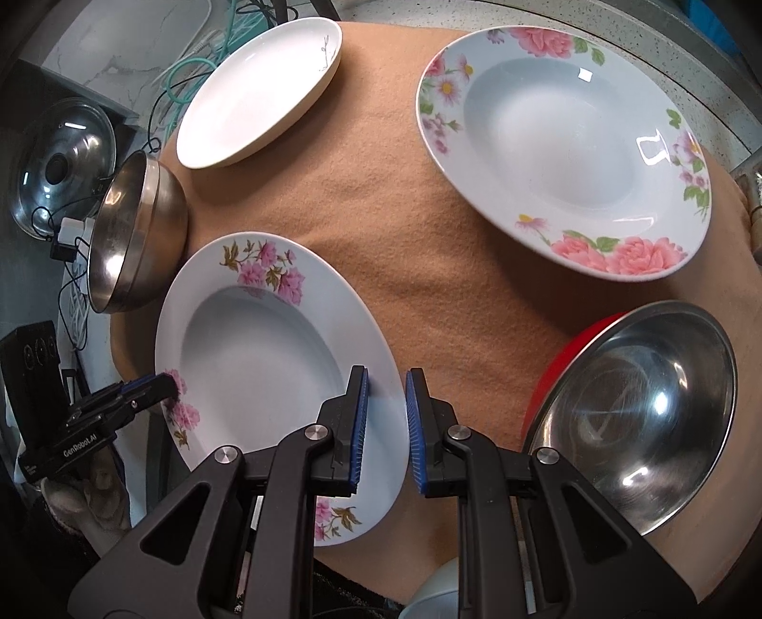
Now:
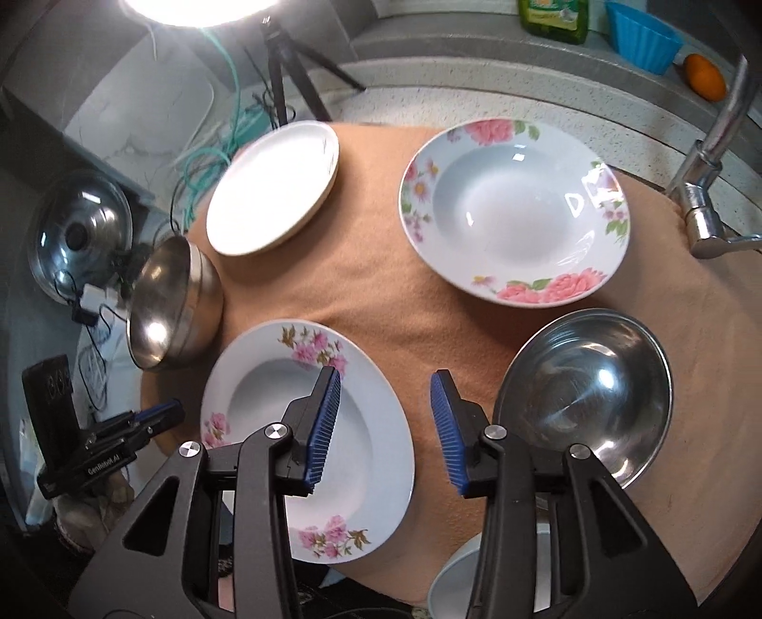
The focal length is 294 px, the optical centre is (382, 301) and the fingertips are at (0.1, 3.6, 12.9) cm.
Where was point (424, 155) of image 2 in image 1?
[455, 50]
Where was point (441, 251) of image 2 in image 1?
[472, 171]
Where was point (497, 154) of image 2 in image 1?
[553, 70]
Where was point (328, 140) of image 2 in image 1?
[330, 35]
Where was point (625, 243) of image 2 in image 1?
[706, 218]
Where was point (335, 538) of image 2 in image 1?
[319, 517]
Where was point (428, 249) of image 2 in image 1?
[453, 166]
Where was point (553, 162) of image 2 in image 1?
[622, 96]
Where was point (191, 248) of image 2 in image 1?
[148, 164]
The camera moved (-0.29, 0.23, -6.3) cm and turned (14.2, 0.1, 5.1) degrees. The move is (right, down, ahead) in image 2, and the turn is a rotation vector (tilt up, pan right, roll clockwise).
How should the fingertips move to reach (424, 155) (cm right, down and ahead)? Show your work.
Same point in image 1: (455, 50)
Lens distortion: too large to triangulate
Depth by eye ≈ 21.9 cm
Right of the camera ≈ 3.4 cm
Down from the camera ≈ -12.0 cm
From the fingertips = (right, down, depth) - fingertips = (3.4, -12.0, 21.9) - (0.1, 3.6, 12.9) = (3.3, -15.6, 9.0) cm
Between the fingers? no
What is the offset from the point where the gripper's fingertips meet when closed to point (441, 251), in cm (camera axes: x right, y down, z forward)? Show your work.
Same point in image 1: (472, 171)
Lens distortion: too large to triangulate
Depth by eye ≈ 19.5 cm
Right of the camera = (x - centre x) · depth / focal length = (441 - 382) · 19.5 / 294 = 3.9 cm
Down from the camera = (y - centre y) · depth / focal length = (251 - 301) · 19.5 / 294 = -3.3 cm
From the fingertips = (right, down, depth) - fingertips = (3.9, -3.3, 19.5) - (0.1, 3.6, 12.9) = (3.8, -6.9, 6.6) cm
Between the fingers? no
